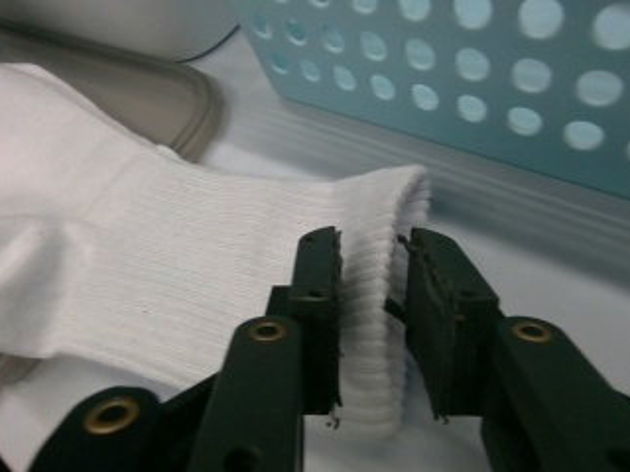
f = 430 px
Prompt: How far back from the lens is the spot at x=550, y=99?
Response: approximately 4.0 in

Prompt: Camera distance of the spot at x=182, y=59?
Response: approximately 8.5 in

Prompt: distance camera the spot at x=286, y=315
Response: approximately 3.0 in

